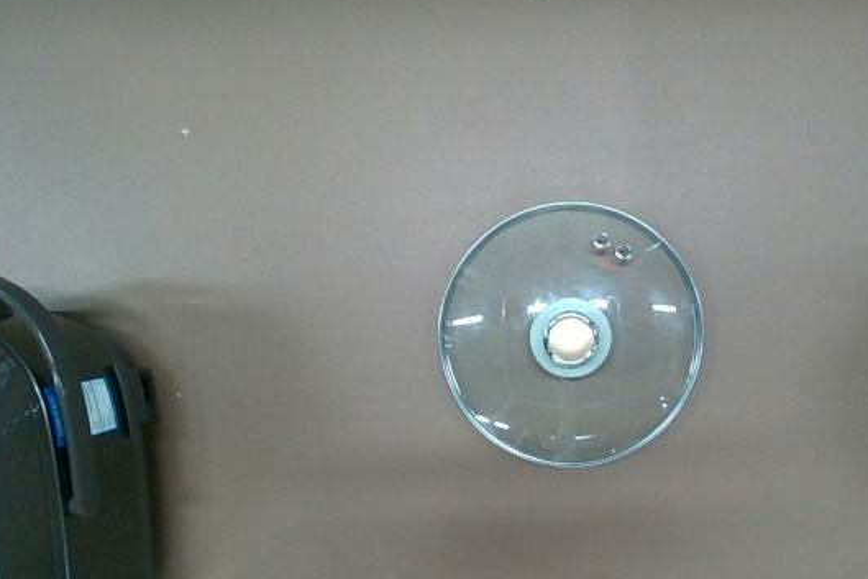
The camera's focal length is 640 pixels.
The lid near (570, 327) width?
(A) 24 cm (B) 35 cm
(A) 24 cm
